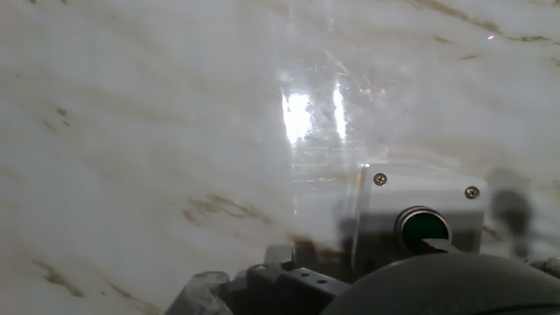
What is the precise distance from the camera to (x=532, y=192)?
297 millimetres

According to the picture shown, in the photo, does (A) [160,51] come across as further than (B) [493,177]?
Yes

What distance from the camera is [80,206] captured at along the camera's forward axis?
1.128ft

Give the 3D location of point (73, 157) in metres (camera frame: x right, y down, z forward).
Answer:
(-0.184, -0.003, 0.346)

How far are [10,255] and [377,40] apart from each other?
0.366m

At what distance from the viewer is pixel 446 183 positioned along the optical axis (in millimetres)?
234

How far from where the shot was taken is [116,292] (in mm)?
338

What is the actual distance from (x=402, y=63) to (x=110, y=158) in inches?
10.02

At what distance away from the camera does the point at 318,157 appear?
319 millimetres

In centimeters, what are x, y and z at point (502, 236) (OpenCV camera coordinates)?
(16.3, 5.8, 30.0)

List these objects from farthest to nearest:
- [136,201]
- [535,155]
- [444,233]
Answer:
1. [136,201]
2. [535,155]
3. [444,233]

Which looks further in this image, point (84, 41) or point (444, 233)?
point (84, 41)

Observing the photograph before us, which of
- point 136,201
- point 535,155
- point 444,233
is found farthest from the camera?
point 136,201

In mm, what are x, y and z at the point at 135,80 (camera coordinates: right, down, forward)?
(-129, -69, 340)

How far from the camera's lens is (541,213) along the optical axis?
29.6 cm

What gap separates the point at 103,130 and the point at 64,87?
0.176 feet

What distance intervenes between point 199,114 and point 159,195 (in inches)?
3.01

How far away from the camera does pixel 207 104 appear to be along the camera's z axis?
33.1cm

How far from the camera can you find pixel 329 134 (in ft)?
1.044

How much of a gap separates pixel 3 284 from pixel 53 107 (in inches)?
6.50

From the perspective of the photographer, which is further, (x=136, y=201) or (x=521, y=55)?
(x=136, y=201)

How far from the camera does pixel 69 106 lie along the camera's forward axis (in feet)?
1.139

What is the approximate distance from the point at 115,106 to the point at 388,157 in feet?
0.766
